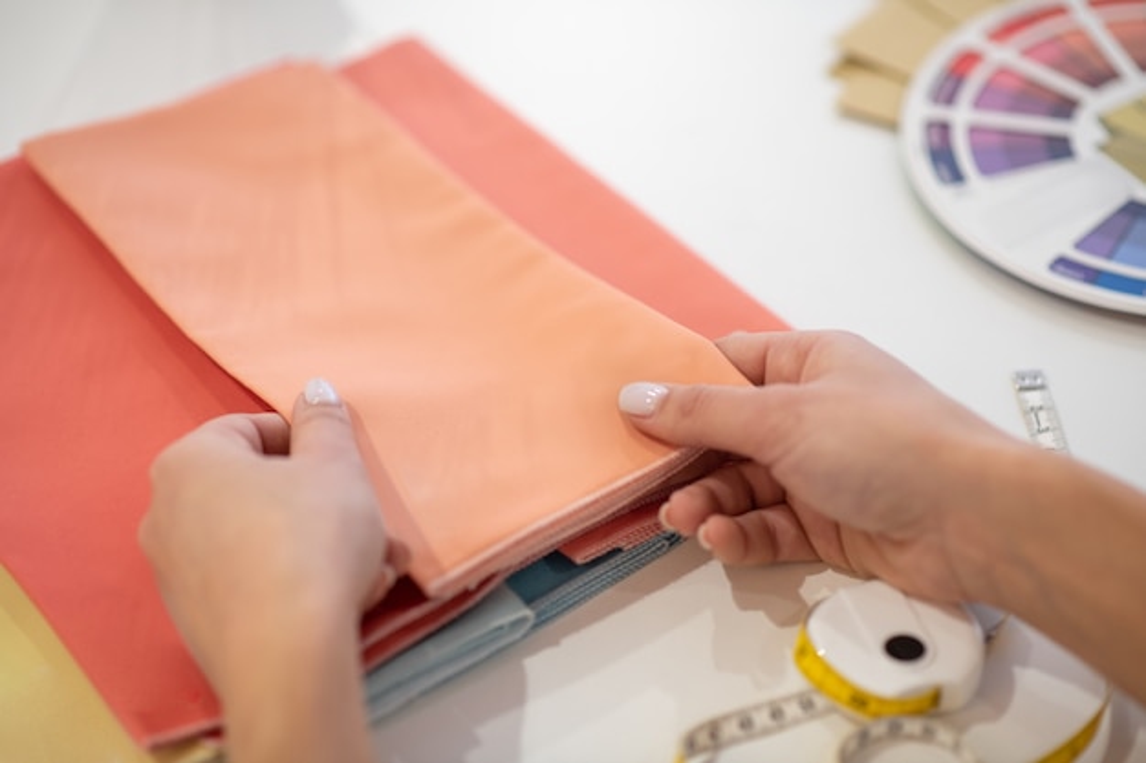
<question>Nearer to camera: the light blue fabric near (502, 621), or the peach fabric swatch near (389, 311)?</question>
<answer>The light blue fabric is closer.</answer>
<question>Can you measure the peach fabric swatch near (389, 311) to the light blue fabric near (502, 621)?</question>
<answer>It's about 6.2 inches.</answer>
